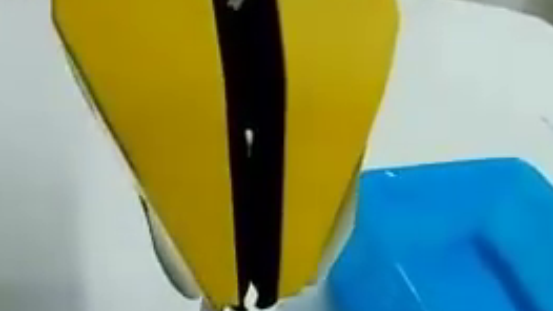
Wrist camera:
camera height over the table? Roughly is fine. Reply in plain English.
The camera is at 153 mm.
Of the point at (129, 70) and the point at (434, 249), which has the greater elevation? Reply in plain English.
The point at (129, 70) is higher.
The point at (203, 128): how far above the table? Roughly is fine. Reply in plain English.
Its height is 123 mm.
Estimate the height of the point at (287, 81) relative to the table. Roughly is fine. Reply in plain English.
Its height is 128 mm.
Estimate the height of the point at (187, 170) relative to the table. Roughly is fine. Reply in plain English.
It's 119 mm up.
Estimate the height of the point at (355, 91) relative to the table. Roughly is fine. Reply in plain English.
Its height is 127 mm.
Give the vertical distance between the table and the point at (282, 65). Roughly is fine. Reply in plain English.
Its height is 129 mm.
